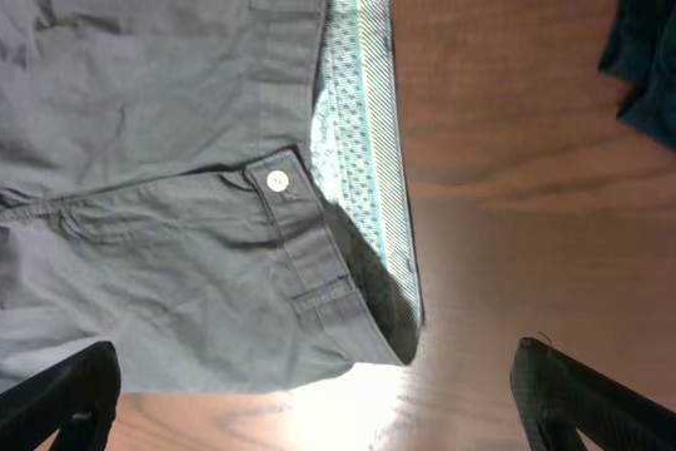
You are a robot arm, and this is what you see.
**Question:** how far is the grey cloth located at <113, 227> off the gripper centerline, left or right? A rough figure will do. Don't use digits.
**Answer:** Eighteen centimetres to the left.

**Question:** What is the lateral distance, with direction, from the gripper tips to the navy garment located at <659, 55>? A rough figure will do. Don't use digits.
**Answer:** Eighteen centimetres to the right.

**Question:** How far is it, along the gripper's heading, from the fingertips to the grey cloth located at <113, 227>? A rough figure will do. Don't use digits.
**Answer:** Twenty-five centimetres.

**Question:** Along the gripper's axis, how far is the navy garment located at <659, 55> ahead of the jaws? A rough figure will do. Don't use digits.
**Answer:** Fifteen centimetres.

